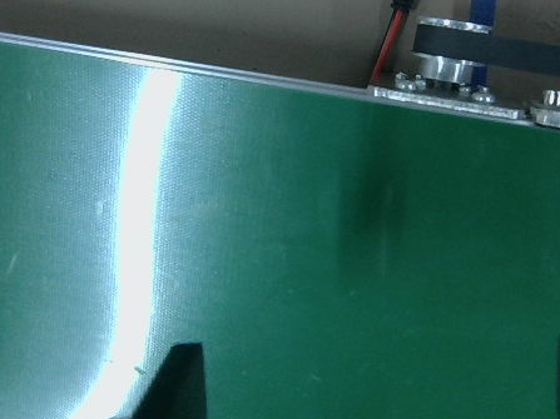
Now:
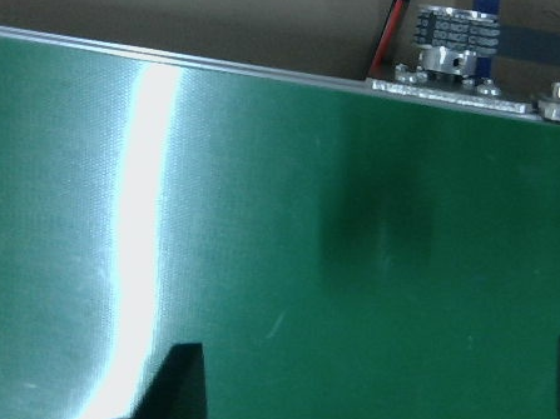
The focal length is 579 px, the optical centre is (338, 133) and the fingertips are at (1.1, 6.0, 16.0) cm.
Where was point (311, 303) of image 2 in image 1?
[312, 301]
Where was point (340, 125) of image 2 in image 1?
[341, 130]
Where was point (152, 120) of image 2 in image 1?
[154, 123]
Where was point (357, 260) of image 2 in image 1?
[356, 260]
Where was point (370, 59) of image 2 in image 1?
[371, 67]
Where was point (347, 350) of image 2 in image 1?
[348, 347]
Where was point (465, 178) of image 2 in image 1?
[462, 180]
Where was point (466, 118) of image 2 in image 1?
[463, 123]
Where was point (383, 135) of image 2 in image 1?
[384, 139]
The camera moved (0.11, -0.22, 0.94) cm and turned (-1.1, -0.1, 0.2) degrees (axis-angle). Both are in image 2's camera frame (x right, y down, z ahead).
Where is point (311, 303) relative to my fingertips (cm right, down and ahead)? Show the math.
Match in image 1: (312, 301)
Lens distortion: small
Without the rotation = (312, 301) rotated by (1.1, 0.1, -0.2) degrees = (314, 289)
Parallax in y = 289 - 303 = -14 px
Pixels from centre = 289 - 133 = 156 px
Depth = (focal length * move down - pixels from centre * move ahead) / parallax = (579 * (-0.22) - 156 * 0.94) / (-14) = (-127.38 - 146.64) / (-14) = -274.02 / (-14) = 19.6 cm
Right of the camera = (x - centre x) * depth / focal length = (311 - 338) * 19.6 / 579 = -0.9 cm
Down from the camera = (y - centre y) * depth / focal length = (303 - 133) * 19.6 / 579 = 5.8 cm
Offset = (right, down, depth) - fingertips = (-0.9, 5.8, 19.6) - (1.1, 6.0, 16.0) = (-2.0, -0.2, 3.6) cm
Between the fingers? no
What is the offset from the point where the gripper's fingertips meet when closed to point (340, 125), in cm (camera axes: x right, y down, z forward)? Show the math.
Match in image 1: (341, 130)
Lens distortion: small
Without the rotation = (341, 130) rotated by (1.1, 0.1, -0.2) degrees = (342, 119)
Parallax in y = 119 - 125 = -6 px, too small to triangulate
Estimated depth ≈ 17.4 cm
Right of the camera = (x - centre x) * depth / focal length = (340 - 338) * 17.4 / 579 = 0.1 cm
Down from the camera = (y - centre y) * depth / focal length = (125 - 133) * 17.4 / 579 = -0.2 cm
Offset = (right, down, depth) - fingertips = (0.1, -0.2, 17.4) - (1.1, 6.0, 16.0) = (-1.0, -6.2, 1.4) cm
Between the fingers? no
